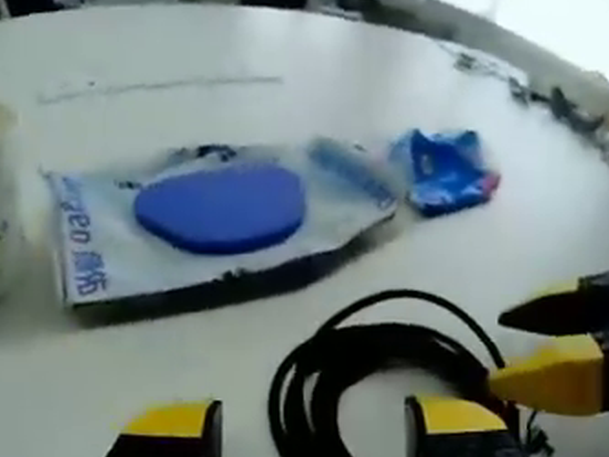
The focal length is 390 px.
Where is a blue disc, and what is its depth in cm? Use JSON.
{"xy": [220, 209], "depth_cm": 21.7}
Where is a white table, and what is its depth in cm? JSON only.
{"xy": [229, 61], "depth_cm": 47.5}
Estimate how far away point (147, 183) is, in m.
0.226
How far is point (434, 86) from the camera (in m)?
0.626
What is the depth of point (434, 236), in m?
0.269
